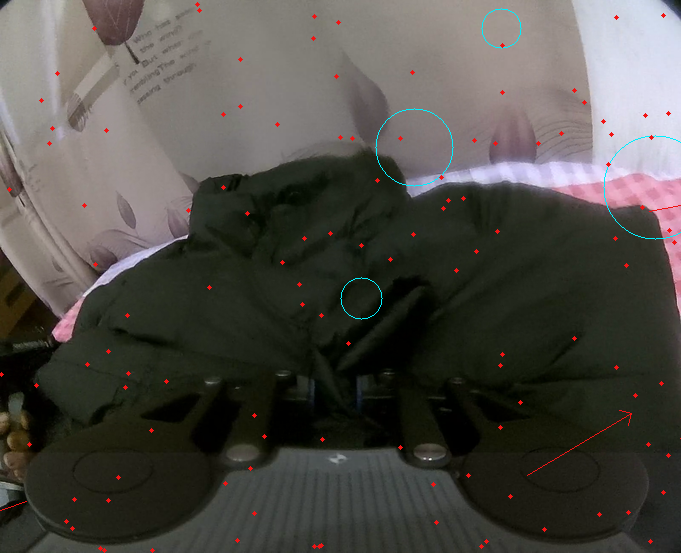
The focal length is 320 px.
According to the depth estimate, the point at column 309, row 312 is 17.8 cm from the camera.
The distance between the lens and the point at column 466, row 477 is 4.6 cm.
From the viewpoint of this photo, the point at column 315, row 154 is 32.7 cm away.
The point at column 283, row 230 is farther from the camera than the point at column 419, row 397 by 17.1 cm.
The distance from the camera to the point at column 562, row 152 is 23.7 cm.
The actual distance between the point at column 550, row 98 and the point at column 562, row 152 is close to 5.8 cm.
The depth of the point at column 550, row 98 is 20.5 cm.
